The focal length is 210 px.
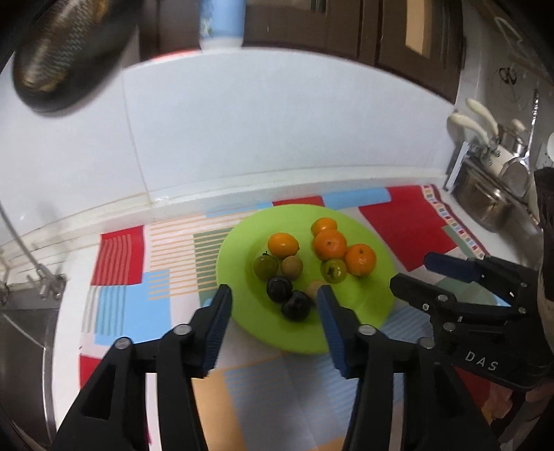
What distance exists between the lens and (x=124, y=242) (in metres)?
0.26

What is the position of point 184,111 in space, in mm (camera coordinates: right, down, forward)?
(-111, -153, 215)

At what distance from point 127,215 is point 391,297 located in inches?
14.71

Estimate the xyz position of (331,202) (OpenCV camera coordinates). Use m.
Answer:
(0.096, -0.055, 0.346)

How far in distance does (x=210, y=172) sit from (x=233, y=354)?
237 millimetres

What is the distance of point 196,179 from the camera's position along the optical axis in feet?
0.94

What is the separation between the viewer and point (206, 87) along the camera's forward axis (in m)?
0.20

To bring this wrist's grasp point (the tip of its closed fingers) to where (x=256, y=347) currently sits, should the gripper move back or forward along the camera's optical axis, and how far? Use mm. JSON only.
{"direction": "forward", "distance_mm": 58}

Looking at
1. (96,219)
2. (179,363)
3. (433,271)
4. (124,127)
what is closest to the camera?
(179,363)

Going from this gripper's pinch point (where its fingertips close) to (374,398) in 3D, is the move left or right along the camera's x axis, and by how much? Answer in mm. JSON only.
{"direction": "right", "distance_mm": 30}

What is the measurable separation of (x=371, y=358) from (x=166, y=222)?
308 millimetres

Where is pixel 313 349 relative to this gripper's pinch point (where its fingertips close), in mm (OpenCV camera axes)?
(36, 69, 42)

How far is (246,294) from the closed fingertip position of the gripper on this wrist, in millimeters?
96

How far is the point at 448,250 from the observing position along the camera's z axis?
0.957 ft

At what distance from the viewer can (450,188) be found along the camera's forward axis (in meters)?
0.45

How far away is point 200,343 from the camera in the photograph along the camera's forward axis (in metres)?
0.07

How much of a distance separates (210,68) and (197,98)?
4.1 centimetres

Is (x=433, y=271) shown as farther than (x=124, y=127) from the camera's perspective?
No

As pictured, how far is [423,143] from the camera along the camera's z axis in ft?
1.17

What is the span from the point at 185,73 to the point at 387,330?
1.241 ft

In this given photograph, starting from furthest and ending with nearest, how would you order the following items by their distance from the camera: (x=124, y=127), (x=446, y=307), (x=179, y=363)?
(x=124, y=127)
(x=446, y=307)
(x=179, y=363)

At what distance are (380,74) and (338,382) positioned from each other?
41.5cm

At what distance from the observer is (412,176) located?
1.303ft

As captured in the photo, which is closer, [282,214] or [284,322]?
[284,322]

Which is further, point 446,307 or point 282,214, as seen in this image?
point 282,214

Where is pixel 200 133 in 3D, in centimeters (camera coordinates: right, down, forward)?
(-9.6, -13.3, 24.2)

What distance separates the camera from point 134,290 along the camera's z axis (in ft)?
0.72
